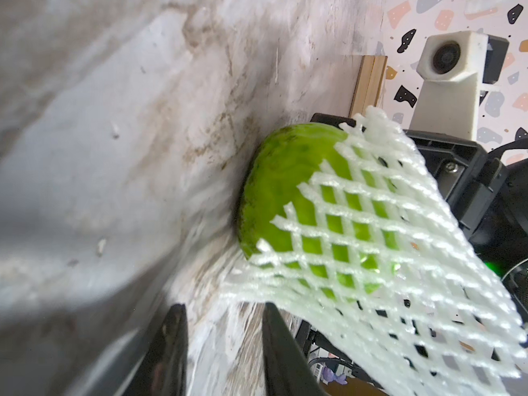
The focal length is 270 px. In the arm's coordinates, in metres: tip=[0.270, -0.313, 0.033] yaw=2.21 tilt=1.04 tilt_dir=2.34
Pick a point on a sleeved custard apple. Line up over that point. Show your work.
Sleeved custard apple: at (289, 180)
Spot straight below the gripper: (185, 295)
Gap right in the image ≈ 0.031 m
Gap up in the image ≈ 0.040 m
Image right, in the arm's axes = (cos(yaw), sin(yaw)) = (cos(2.21), sin(2.21)) = (-0.597, 0.803)
Image up, in the arm's axes = (-sin(yaw), cos(yaw)) = (-0.803, -0.597)
Move = gap right × image right + gap up × image up = 0.031 × (-0.597, 0.803) + 0.040 × (-0.803, -0.597) = (-0.051, 0.001) m
New position = tip + move = (0.270, -0.313) + (-0.051, 0.001) = (0.219, -0.312) m
Length of the move = √((-0.051)² + 0.001²) = 0.051 m
Lined up before the move (within 0.02 m)? 0.051 ≥ 0.02, so no
